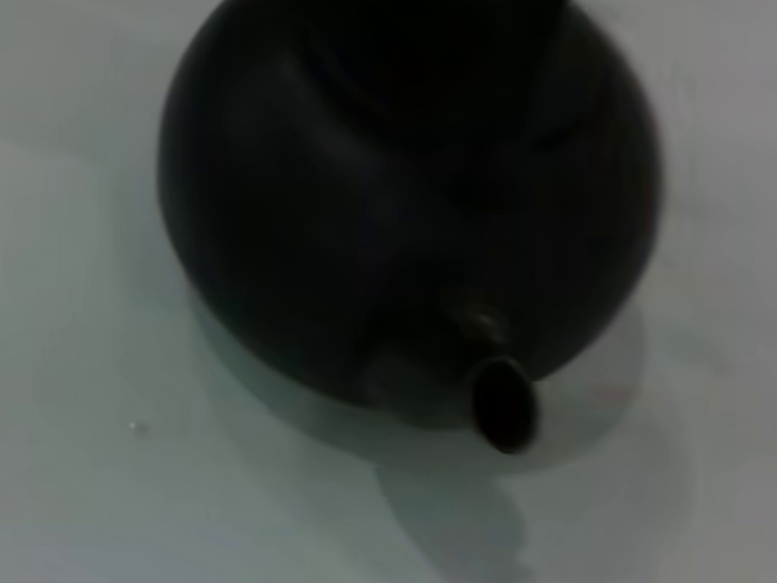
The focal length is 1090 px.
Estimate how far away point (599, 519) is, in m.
0.300
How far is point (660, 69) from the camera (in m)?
0.419
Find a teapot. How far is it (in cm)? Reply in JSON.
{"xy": [412, 164], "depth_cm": 22.7}
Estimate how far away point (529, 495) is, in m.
0.300
